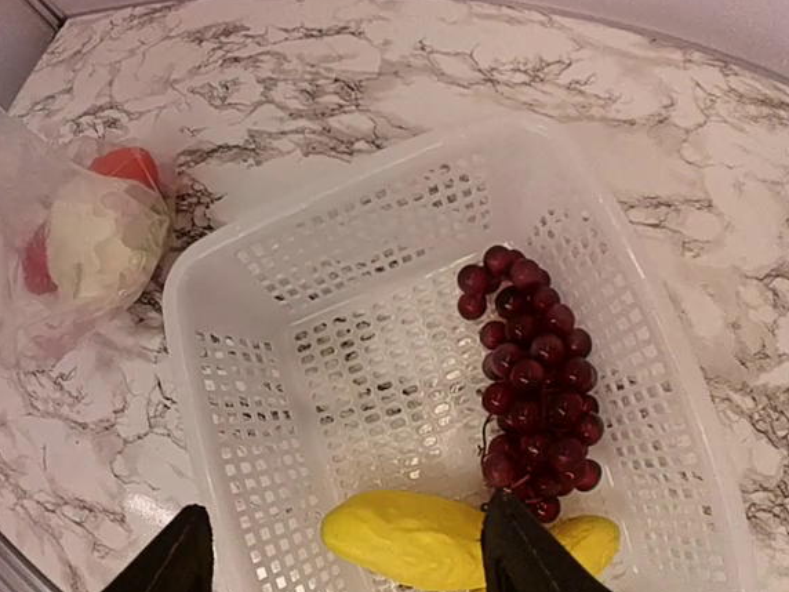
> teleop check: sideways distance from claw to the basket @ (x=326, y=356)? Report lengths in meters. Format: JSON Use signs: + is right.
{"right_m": -0.008}
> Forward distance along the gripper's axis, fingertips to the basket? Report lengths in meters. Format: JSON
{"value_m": 0.229}
